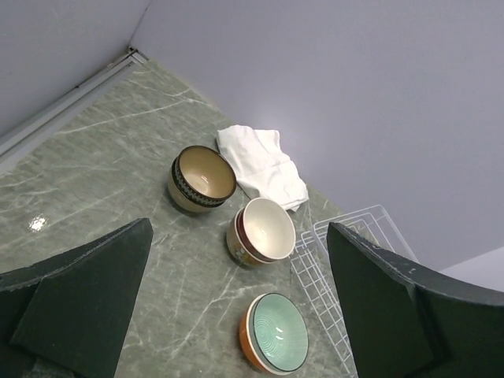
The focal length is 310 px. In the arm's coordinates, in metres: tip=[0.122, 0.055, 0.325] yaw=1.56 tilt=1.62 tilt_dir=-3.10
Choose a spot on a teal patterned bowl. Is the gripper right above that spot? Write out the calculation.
Teal patterned bowl: at (279, 336)
Spot straight below the gripper: (57, 362)
Gap right in the picture ≈ 0.293 m
Gap up in the picture ≈ 0.081 m
Picture right, in the arm's axes = (cos(yaw), sin(yaw)) = (cos(1.56), sin(1.56)) = (0.011, 1.000)
Picture up, in the arm's axes = (-sin(yaw), cos(yaw)) = (-1.000, 0.011)
Move = gap right × picture right + gap up × picture up = 0.293 × (0.011, 1.000) + 0.081 × (-1.000, 0.011) = (-0.078, 0.294) m
New position = tip + move = (0.122, 0.055) + (-0.078, 0.294) = (0.044, 0.349) m
Length of the move = √((-0.078)² + 0.294²) = 0.304 m
Lined up (within 0.02 m)? 0.304 ≥ 0.02, so no
